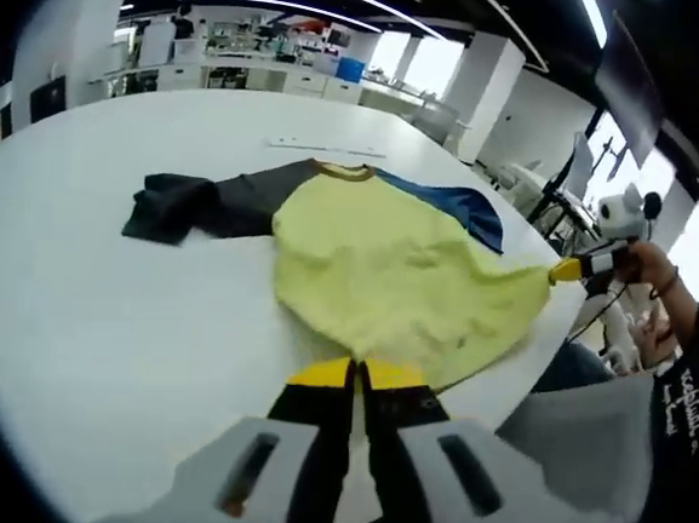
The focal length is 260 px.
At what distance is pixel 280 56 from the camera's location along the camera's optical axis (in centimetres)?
402.1

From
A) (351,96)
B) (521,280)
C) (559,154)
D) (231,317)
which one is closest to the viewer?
(231,317)

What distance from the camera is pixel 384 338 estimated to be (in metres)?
0.220

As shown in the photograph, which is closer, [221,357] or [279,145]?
[221,357]

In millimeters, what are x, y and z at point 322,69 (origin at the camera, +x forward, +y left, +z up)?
(2280, 315, 2151)

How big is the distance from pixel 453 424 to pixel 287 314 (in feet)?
0.620

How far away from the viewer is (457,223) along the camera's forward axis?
0.403 m

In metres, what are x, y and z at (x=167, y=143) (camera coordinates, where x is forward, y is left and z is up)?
(0.370, 0.360, 0.227)

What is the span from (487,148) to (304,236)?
18.358ft

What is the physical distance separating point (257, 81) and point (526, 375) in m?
5.009

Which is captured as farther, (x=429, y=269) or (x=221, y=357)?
(x=429, y=269)

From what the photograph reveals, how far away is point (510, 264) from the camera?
43.4cm

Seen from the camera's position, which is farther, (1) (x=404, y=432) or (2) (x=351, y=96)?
(2) (x=351, y=96)

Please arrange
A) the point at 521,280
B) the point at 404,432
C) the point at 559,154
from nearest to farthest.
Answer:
the point at 404,432
the point at 521,280
the point at 559,154

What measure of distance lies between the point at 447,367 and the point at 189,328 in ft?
0.808

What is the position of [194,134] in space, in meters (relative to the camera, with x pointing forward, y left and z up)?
(0.417, 0.328, 0.261)

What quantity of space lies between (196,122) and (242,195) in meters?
0.357

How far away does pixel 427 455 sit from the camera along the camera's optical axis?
0.051m

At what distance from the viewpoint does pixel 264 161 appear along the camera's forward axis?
41.0 centimetres

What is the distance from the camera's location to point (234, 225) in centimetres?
27.5

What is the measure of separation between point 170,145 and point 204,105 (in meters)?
0.313

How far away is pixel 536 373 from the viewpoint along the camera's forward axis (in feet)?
0.850

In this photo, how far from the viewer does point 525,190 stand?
6.391 feet
